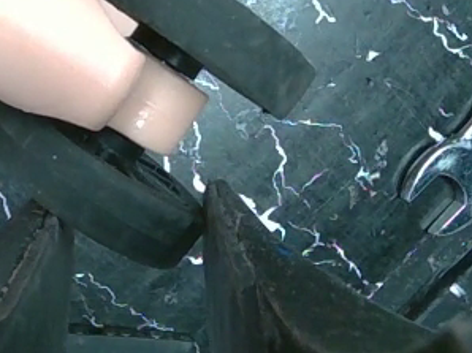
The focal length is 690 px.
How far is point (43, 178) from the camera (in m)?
0.116
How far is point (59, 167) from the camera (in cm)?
11.6
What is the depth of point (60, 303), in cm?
11.7
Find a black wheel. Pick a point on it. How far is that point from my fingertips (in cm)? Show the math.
Where the fingertips would meet: at (134, 191), depth ~ 14.9 cm
Black wheel: at (87, 182), depth ~ 11.6 cm
Ahead = object depth - fingertip depth = 11.6 - 14.9 = -3.3 cm
Right of the fingertips ~ -0.7 cm
Down from the fingertips ~ -0.5 cm
Total distance = sqrt(ahead**2 + right**2 + down**2) = sqrt((-3.3)**2 + (-0.7)**2 + (-0.5)**2) = 3.4 cm
